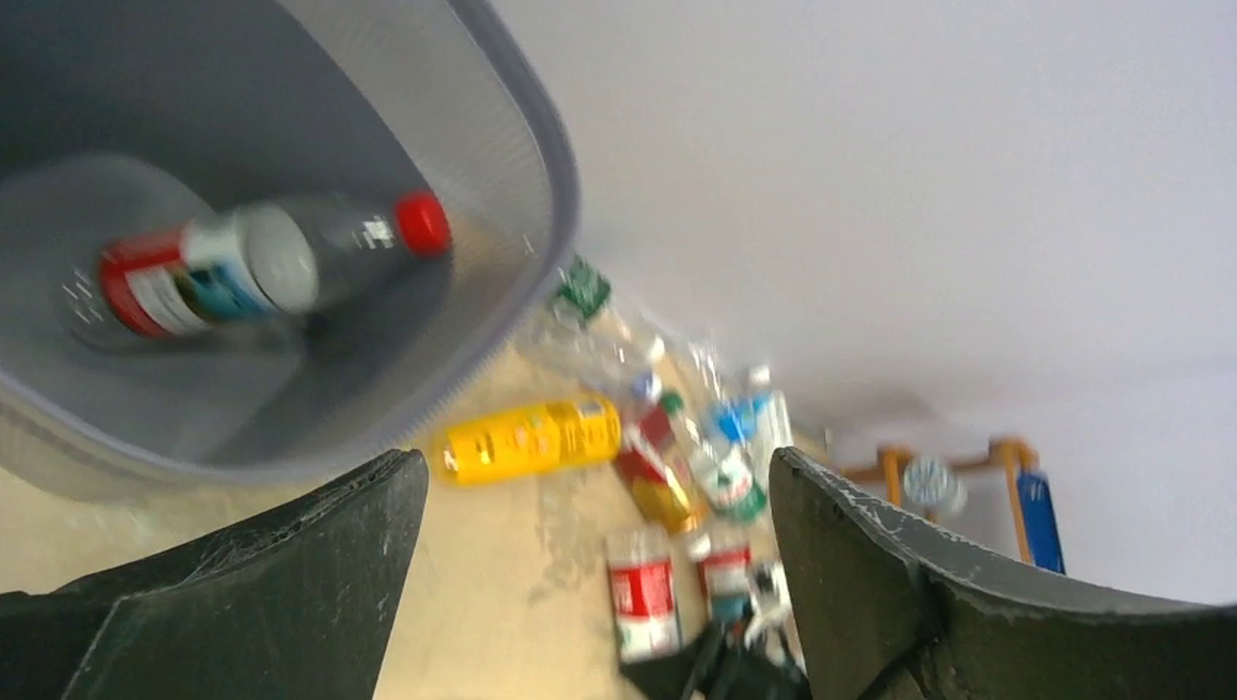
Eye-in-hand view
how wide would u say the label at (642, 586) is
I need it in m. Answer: 0.057 m
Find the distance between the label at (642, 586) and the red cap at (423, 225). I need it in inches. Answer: 16.0 in
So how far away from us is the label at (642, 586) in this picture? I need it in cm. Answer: 60.3 cm
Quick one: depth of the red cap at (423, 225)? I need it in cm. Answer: 36.0 cm
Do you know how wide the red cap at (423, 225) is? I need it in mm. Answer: 27 mm
